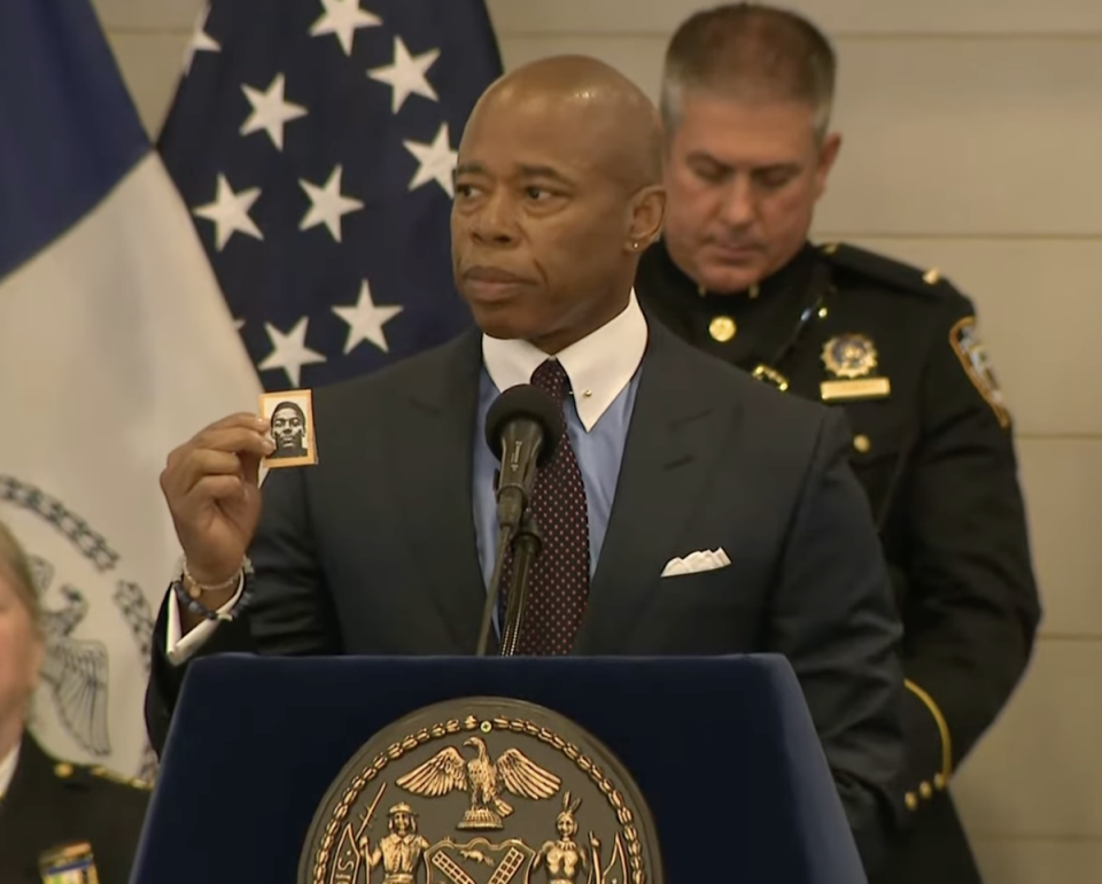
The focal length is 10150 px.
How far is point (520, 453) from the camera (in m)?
7.561
